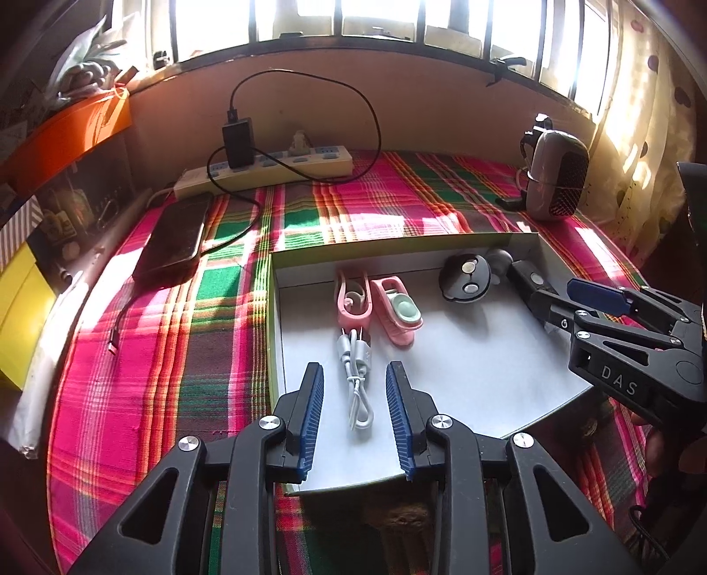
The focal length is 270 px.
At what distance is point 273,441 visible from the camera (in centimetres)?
7.1

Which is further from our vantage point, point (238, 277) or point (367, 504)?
point (238, 277)

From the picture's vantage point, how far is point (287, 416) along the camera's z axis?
81mm

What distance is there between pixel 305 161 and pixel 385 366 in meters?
0.29

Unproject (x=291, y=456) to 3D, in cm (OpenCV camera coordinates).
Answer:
(-1.8, 4.5, 6.8)

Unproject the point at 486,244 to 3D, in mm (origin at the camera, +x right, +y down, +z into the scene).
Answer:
(113, -48, 208)

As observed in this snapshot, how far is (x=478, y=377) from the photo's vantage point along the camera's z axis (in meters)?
0.16

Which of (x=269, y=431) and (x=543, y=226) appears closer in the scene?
(x=269, y=431)

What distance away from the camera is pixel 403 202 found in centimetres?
30.0

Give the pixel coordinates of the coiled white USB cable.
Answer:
[355,376]

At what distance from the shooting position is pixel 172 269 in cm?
20.3

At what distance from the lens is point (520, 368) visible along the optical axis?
0.16 meters

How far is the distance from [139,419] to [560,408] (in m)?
0.25

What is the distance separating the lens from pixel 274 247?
23.4 cm

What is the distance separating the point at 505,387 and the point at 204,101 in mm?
539

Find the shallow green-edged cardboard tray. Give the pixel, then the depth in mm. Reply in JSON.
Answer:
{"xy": [271, 310], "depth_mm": 149}

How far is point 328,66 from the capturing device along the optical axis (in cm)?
31.3

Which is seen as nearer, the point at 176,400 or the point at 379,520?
the point at 379,520

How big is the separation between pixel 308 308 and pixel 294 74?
0.39 m
